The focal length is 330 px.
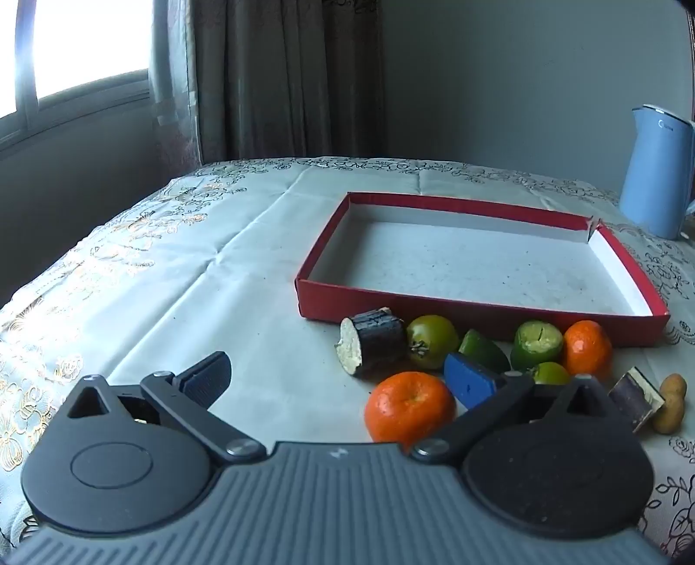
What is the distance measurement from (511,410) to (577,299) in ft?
0.777

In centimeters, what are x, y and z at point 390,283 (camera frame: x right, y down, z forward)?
(4.4, 0.7, 26.8)

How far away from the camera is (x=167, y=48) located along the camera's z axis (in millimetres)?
581

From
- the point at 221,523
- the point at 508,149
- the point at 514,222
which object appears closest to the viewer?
the point at 221,523

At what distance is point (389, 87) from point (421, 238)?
1125 millimetres

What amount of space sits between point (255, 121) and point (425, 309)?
2.530ft

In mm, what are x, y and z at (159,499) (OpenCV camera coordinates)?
(-32, 40, 41)

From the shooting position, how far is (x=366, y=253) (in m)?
0.311

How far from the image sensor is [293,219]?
1.269 feet

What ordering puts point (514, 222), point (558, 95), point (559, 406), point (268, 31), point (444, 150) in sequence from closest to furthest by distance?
point (559, 406)
point (514, 222)
point (268, 31)
point (558, 95)
point (444, 150)

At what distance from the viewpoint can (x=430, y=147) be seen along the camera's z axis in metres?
1.208

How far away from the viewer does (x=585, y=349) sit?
150 millimetres

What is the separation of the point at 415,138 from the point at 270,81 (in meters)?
0.687

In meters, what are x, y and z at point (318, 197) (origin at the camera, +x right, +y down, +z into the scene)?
(-0.027, -0.110, 0.446)

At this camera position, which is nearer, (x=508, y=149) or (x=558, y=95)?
(x=558, y=95)

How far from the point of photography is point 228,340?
0.718 ft

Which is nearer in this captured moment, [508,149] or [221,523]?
[221,523]

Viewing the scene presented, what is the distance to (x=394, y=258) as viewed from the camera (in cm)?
30.1

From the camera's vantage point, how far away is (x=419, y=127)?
1.189 m

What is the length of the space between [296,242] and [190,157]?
557mm

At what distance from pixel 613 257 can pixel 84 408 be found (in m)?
0.430

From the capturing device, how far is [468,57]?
0.925m
